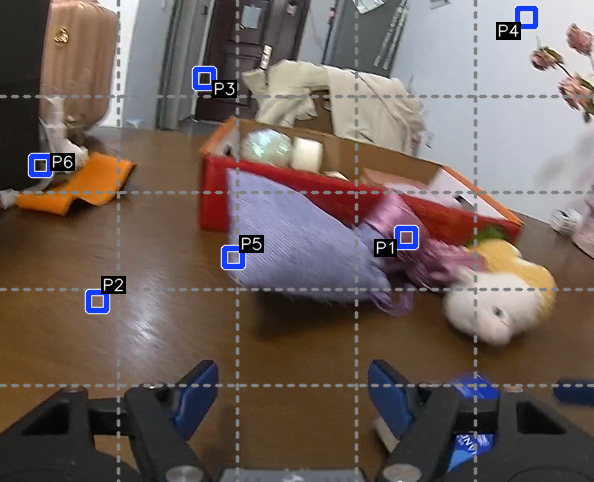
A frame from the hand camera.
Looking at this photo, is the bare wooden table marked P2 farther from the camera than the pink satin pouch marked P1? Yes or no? No.
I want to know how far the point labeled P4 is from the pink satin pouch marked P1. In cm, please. ~136.8 centimeters.
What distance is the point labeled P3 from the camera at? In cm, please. ~435.8 centimeters.
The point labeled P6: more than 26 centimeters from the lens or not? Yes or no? Yes.
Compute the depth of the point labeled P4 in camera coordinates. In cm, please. ~101.8 centimeters.
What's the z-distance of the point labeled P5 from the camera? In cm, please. ~20.5 centimeters.
